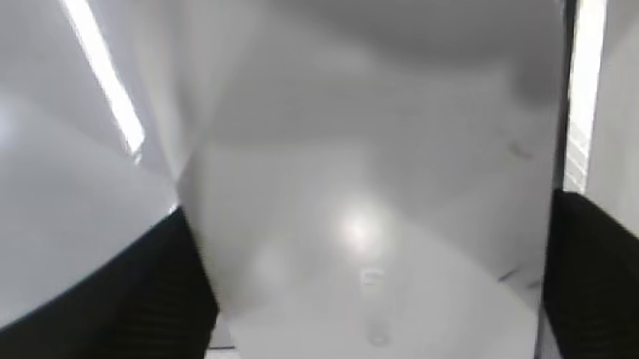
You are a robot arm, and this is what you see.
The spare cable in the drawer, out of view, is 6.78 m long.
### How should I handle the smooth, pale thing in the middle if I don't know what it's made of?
Hold it gently but steadily, since a smooth surface could slip and too much pressure might damage it.

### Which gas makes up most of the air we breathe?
Nitrogen makes up most of the air, at about 78 percent.

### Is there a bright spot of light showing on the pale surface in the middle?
Yes, a bright spot shows near the middle of the pale surface.

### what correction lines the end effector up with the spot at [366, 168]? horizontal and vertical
For a straight-on approach to the spot at [366, 168], shift the end effector 3 mm to the left and 27 mm up.

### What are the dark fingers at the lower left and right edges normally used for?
Gripping and holding things

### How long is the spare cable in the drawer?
The spare cable is 6.78 m long.

